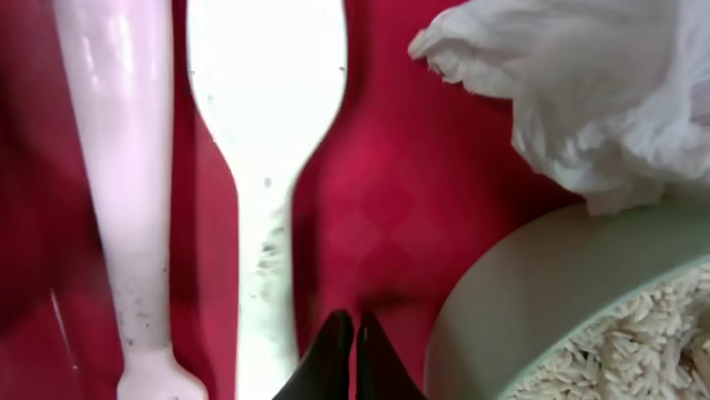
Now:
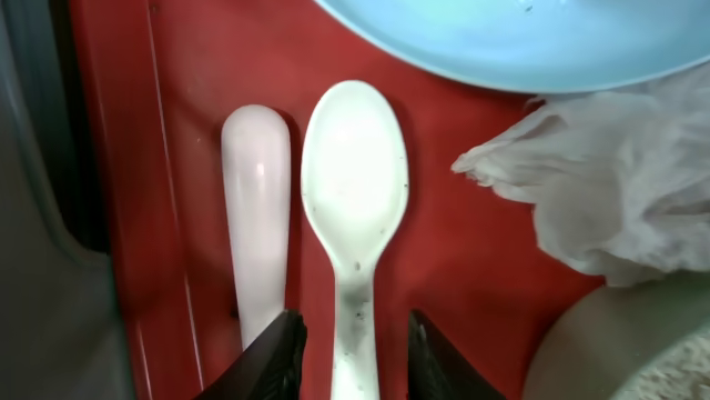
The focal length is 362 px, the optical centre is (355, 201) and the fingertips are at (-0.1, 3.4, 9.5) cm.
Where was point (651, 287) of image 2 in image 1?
[638, 213]
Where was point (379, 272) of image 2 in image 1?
[299, 195]
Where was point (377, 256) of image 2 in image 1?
[297, 170]
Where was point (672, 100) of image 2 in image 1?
out of view
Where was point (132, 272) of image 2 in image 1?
out of view
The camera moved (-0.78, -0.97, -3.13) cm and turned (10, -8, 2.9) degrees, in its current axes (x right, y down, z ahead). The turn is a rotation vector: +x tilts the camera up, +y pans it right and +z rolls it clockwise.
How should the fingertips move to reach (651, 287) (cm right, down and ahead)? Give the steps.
In image 1: (638, 213)
Lens distortion: small
Corrected for the turn = (638, 213) rotated by (-10, 8, -2.9) degrees = (739, 265)
Parallax in x = 739 − 651 = 88 px
Pixels from centre = 739 − 355 = 384 px
Depth = (focal length × move right − pixels from centre × move ahead) / parallax = (362 × (-0.78) − 384 × (-3.13)) / 88 = (-282.36 − (-1201.92)) / 88 = 919.56 / 88 = 10.4 cm
Right of the camera = (x − centre x) × depth / focal length = (651 − 355) × 10.4 / 362 = 8.5 cm
Down from the camera = (y − centre y) × depth / focal length = (287 − 201) × 10.4 / 362 = 2.5 cm
From the fingertips = (right, down, depth) − fingertips = (8.5, 2.5, 10.4) − (-0.1, 3.4, 9.5) = (8.6, -0.9, 0.9) cm
If I closed now, would that point be between the fingertips? no
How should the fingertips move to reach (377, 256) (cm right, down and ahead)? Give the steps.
In image 1: (297, 170)
Lens distortion: small
Corrected for the turn = (297, 170) rotated by (-10, 8, -2.9) degrees = (348, 235)
Parallax in x = 348 − 377 = -29 px
Pixels from centre = 348 − 355 = -7 px
Depth = (focal length × move right − pixels from centre × move ahead) / parallax = (362 × (-0.78) − (-7) × (-3.13)) / (-29) = (-282.36 − 21.91) / (-29) = -304.27 / (-29) = 10.5 cm
Right of the camera = (x − centre x) × depth / focal length = (377 − 355) × 10.5 / 362 = 0.6 cm
Down from the camera = (y − centre y) × depth / focal length = (256 − 201) × 10.5 / 362 = 1.6 cm
From the fingertips = (right, down, depth) − fingertips = (0.6, 1.6, 10.5) − (-0.1, 3.4, 9.5) = (0.7, -1.8, 1.0) cm
If I closed now, would that point be between the fingertips? no
